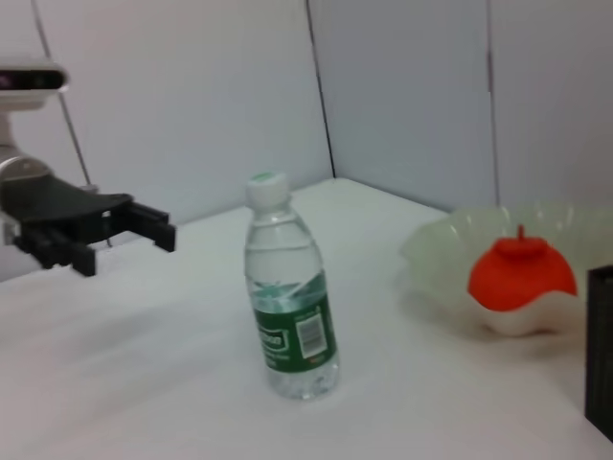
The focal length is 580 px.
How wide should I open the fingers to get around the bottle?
roughly 59 millimetres
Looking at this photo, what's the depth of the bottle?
roughly 421 millimetres
